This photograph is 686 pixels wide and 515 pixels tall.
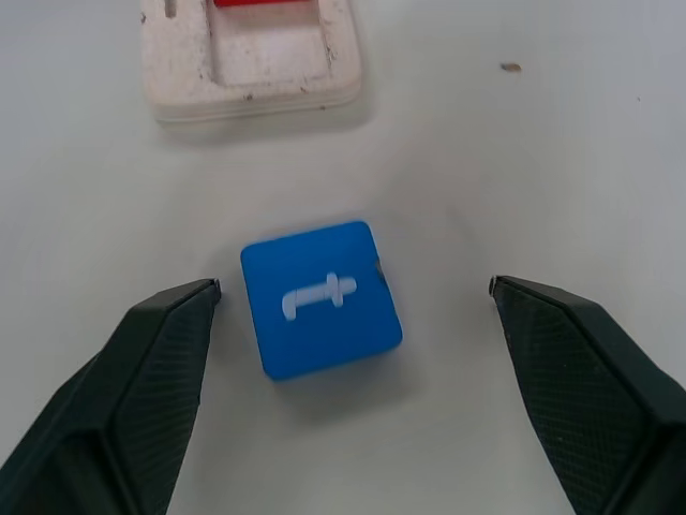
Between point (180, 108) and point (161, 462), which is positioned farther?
point (180, 108)

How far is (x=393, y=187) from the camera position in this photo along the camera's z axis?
11.5cm

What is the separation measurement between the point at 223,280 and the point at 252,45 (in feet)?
0.215

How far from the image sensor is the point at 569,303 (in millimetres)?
75

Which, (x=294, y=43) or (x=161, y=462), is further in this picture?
(x=294, y=43)

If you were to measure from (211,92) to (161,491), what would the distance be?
9.1 cm

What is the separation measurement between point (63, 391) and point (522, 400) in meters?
0.089

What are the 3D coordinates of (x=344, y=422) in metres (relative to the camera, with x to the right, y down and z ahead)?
(0.002, 0.037, 0.094)

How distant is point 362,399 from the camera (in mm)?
96

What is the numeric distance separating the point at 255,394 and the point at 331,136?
2.77 inches

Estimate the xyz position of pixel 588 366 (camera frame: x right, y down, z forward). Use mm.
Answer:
(39, 17, 65)

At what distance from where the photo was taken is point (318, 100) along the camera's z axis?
0.117m

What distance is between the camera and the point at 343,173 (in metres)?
0.115

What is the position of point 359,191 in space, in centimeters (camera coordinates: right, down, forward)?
(0.6, -1.8, 11.4)

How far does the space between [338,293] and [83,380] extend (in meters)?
0.050

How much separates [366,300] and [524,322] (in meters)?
0.033

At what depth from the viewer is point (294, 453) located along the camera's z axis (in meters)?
0.090

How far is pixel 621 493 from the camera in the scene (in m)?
0.060

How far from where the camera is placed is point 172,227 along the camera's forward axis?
10.7 cm

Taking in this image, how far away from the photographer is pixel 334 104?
0.119 meters
